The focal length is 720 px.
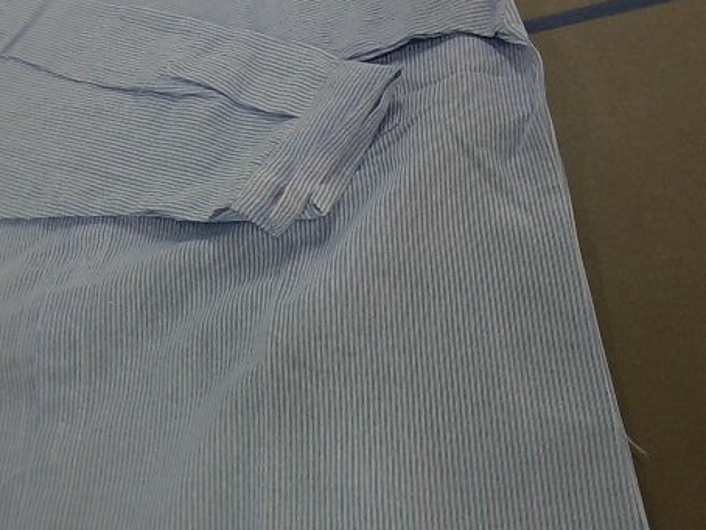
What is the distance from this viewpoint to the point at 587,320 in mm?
316

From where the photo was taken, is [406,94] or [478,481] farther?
[406,94]

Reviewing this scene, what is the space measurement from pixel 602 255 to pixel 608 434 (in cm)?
8.4

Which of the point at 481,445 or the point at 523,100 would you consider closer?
the point at 481,445

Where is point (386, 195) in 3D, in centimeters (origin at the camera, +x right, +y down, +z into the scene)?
(1.7, -3.5, 36.2)

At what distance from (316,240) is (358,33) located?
0.439 ft

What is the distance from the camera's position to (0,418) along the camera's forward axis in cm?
36.8

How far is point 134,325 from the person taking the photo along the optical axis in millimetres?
372

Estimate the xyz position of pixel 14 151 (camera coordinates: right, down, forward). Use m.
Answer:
(-0.209, -0.070, 0.448)

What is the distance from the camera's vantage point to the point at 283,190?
1.213ft

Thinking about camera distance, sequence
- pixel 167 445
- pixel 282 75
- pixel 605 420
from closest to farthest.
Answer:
pixel 605 420 < pixel 167 445 < pixel 282 75

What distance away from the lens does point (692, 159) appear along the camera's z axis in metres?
0.342

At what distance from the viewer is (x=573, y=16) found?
39.7cm

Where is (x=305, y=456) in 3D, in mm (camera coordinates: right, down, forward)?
(-21, 86, 322)

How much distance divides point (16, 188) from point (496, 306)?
0.296 metres

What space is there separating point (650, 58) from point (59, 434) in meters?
0.355

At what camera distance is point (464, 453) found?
305 mm

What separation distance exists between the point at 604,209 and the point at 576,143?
0.132ft

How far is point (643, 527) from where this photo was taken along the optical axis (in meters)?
0.275

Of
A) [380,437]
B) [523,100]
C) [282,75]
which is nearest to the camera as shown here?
[380,437]

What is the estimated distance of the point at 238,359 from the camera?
34.7 cm

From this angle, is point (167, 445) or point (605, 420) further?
point (167, 445)

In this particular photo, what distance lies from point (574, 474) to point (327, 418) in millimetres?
109
